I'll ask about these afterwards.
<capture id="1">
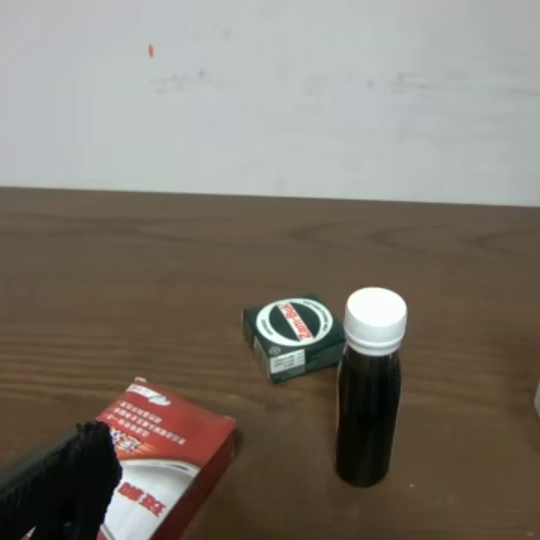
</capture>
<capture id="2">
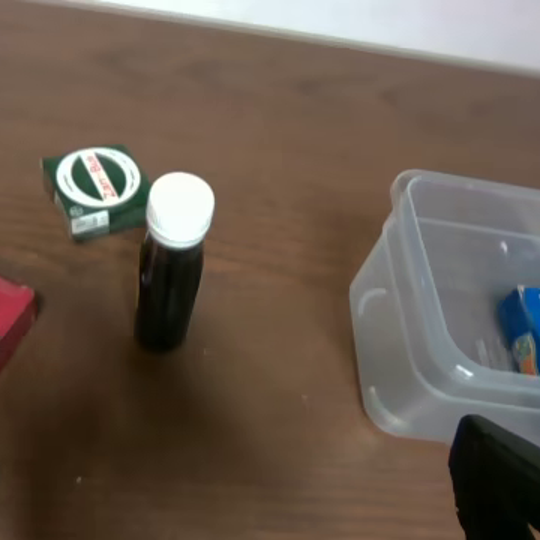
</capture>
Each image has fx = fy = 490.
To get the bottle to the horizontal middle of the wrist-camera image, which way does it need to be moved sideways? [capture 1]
Left.

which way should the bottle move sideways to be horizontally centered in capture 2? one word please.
Right.

